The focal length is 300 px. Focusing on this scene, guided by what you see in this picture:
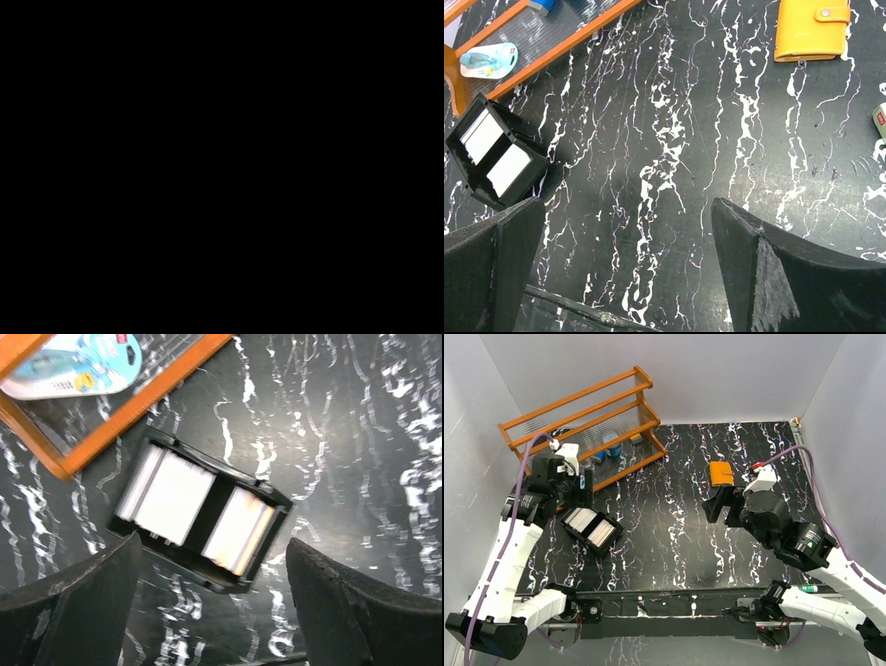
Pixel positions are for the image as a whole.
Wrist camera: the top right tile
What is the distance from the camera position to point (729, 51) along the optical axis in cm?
44.5

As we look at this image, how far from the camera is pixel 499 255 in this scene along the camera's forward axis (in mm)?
98

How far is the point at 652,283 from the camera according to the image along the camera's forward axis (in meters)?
0.403

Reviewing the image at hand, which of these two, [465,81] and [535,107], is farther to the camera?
[465,81]

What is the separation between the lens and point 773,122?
401mm

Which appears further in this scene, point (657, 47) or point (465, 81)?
point (465, 81)

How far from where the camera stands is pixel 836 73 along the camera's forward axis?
390mm

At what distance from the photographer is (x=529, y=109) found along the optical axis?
21.75 inches

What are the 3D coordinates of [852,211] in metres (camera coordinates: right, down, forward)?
(0.209, 0.052, 0.350)

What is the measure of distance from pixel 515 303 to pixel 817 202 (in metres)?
0.346

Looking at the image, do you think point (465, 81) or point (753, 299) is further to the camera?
point (465, 81)

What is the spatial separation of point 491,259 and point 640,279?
0.342m

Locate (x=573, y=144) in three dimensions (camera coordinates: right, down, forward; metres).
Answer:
(-0.156, -0.036, 0.500)

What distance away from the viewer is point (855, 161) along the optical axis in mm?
361

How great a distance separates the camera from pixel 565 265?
453mm

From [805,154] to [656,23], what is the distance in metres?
0.315

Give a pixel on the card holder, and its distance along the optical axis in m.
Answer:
(811,31), 0.393 m

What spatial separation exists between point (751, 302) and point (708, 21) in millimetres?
457
